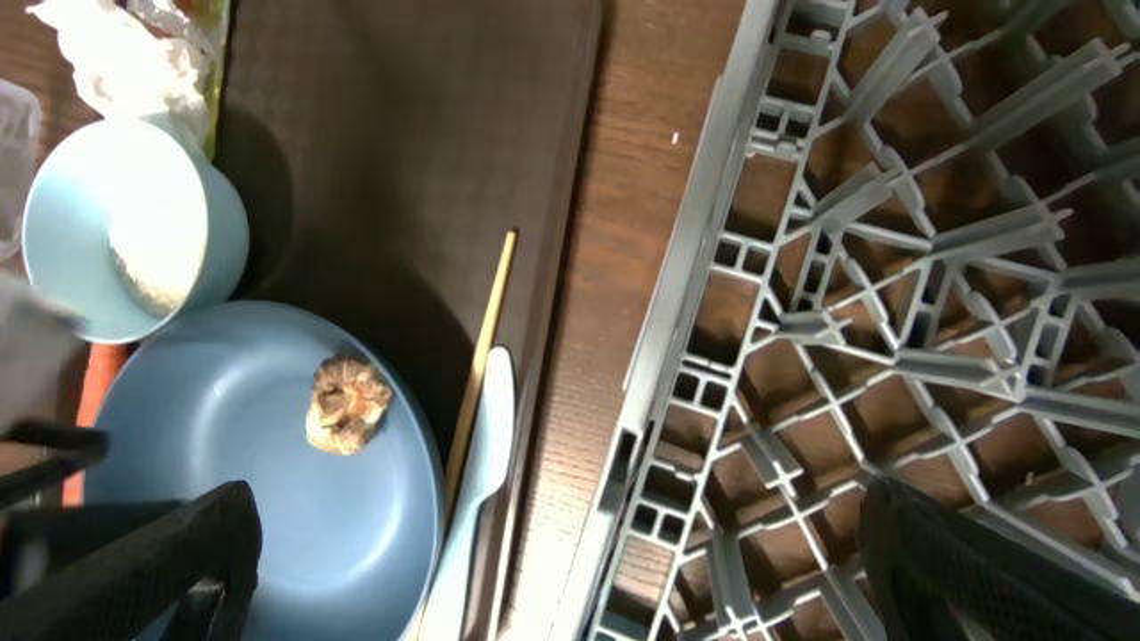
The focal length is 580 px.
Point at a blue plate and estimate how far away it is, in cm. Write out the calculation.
Position in the image: (207, 399)
Edges: (140, 349), (423, 594)
Size in pixels = sqrt((423 - 140)^2 + (594 - 349)^2) = 374 px
Actual size ≈ 19.2 cm
Distance = focal length * actual size / size in pixels = 580 * 19.2 / 374 = 29.8 cm
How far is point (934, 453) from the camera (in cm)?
25.0
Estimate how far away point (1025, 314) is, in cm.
24.9
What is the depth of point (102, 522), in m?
0.18
